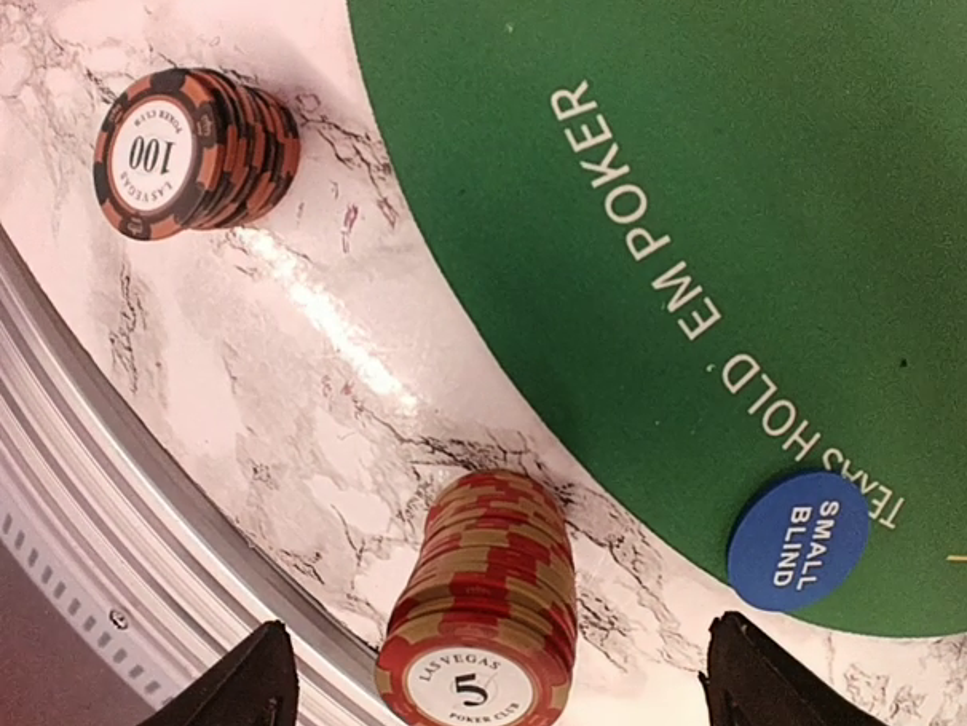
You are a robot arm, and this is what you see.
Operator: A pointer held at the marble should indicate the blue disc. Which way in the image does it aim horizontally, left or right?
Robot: Right
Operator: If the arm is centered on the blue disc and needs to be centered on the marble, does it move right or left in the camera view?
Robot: Left
